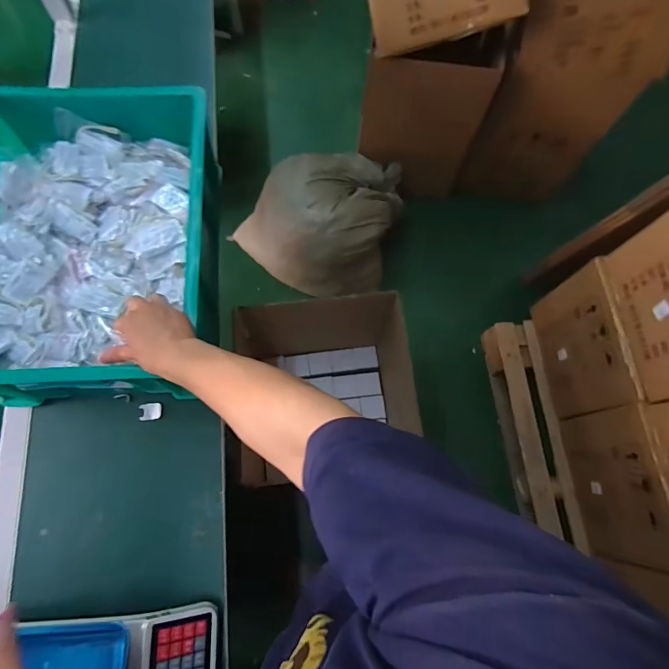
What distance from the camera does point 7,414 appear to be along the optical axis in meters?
0.655

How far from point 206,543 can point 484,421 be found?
3.732 feet

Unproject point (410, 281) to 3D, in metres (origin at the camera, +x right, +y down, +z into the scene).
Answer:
(0.286, -0.195, 1.571)

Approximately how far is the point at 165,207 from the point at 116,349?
0.295 m

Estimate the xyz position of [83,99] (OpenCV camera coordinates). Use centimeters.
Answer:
(-41.1, -38.2, 68.4)

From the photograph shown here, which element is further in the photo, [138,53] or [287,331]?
[287,331]

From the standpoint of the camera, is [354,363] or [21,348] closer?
[21,348]

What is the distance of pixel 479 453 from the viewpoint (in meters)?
1.474

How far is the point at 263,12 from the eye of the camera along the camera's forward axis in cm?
222.1

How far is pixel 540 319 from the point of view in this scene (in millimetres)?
1396

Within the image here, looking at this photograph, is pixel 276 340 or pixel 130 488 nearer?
pixel 130 488

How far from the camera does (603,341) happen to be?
1.130 m

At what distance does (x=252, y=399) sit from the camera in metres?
0.361

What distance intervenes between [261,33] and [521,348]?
6.603ft

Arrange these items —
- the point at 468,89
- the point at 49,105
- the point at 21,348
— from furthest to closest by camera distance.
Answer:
the point at 468,89 → the point at 49,105 → the point at 21,348

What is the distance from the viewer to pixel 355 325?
1347 mm

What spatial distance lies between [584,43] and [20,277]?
1.538 metres

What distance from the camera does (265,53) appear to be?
2.105 meters

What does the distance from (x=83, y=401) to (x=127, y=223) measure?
30.3 cm

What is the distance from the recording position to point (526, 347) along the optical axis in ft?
4.843

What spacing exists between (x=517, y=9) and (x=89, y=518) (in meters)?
1.505

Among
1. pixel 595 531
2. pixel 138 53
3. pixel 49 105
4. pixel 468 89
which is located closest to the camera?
pixel 49 105

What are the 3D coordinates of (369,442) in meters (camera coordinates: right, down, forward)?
(0.024, 0.077, 0.290)
